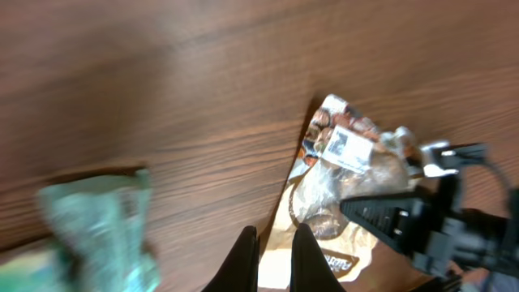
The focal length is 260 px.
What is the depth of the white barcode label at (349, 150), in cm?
29.1
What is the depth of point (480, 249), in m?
0.257
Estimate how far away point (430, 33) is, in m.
0.314
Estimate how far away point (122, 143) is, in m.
0.232
